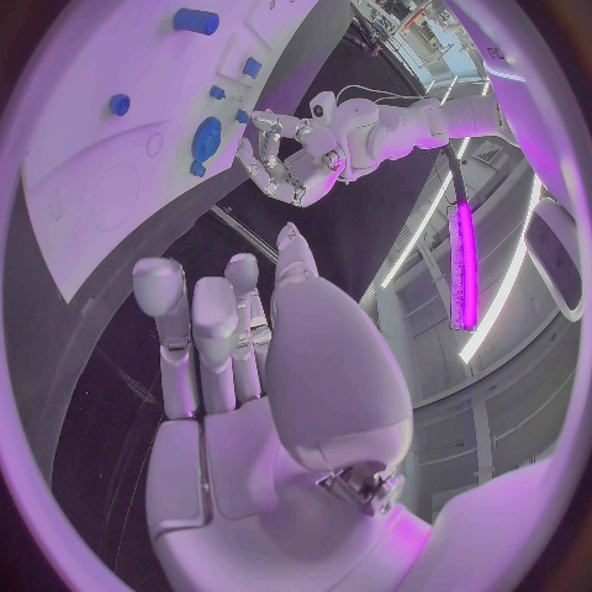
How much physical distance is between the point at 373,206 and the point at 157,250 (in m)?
1.355

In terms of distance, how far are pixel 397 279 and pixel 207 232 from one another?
3.258m

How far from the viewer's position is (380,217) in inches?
46.59

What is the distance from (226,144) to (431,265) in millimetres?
3016

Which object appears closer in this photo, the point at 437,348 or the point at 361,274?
the point at 361,274

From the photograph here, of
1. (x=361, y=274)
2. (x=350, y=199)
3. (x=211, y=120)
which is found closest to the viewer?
(x=211, y=120)

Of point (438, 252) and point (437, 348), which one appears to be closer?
point (437, 348)

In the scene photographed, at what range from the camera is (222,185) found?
0.396m

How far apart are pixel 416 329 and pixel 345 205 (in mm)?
2414

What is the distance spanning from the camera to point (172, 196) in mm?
213

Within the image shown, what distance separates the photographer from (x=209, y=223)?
80.4 centimetres

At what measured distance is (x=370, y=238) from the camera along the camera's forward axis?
1264 mm

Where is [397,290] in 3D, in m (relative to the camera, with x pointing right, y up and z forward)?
(2.099, 0.072, 2.855)

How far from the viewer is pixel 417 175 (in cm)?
102.3

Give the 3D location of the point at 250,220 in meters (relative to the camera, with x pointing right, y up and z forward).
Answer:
(-0.271, 0.417, 1.094)

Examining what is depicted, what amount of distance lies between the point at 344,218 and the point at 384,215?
35.9cm

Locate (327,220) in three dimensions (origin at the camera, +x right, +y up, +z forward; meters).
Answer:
(0.277, 0.445, 1.169)

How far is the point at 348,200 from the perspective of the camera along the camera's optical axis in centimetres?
111.0

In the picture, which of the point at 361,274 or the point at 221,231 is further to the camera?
the point at 361,274

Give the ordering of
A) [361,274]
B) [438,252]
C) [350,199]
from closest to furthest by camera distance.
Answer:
1. [350,199]
2. [361,274]
3. [438,252]

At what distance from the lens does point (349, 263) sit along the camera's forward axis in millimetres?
1349

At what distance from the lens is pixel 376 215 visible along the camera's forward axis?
117.5 cm

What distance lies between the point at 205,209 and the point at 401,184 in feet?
4.664
